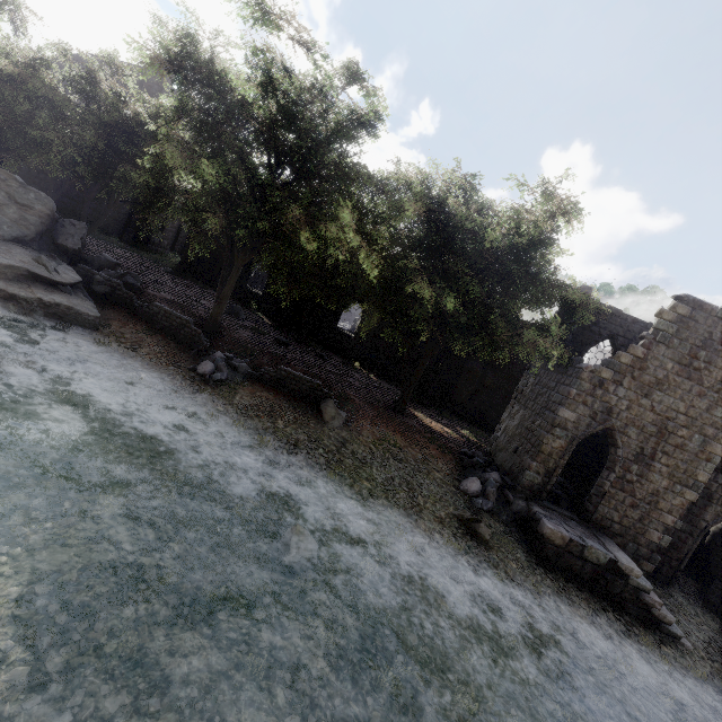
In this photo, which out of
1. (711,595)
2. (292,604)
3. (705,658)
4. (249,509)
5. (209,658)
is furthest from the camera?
(711,595)

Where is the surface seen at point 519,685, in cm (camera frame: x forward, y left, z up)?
(809, -355, -726)

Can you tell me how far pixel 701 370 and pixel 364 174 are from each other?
47.9 feet

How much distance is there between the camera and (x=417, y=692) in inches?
272

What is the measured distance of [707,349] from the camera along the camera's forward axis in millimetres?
13672

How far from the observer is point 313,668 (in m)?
6.41

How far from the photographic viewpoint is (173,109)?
49.1 ft

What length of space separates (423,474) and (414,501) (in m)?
1.94

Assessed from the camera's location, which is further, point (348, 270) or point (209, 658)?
point (348, 270)

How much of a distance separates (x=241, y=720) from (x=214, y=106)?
1585cm

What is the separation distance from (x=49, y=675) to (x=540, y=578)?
12.7 m

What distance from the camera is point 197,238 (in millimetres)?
17469

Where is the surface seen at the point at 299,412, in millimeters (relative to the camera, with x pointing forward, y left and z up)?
(13812, 2352, -1964)

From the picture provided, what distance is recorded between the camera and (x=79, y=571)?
6.14m

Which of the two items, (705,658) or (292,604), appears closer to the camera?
(292,604)

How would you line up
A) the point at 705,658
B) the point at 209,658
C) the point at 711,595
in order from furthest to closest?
the point at 711,595, the point at 705,658, the point at 209,658

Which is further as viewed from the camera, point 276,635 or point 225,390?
point 225,390

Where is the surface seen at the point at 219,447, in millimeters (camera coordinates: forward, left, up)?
(10383, 4072, -2482)

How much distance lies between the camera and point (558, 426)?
574 inches

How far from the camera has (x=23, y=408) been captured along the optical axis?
8.73 metres

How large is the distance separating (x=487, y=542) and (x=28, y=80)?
2406cm

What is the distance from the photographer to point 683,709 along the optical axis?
9797 millimetres

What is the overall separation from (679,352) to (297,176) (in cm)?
1661
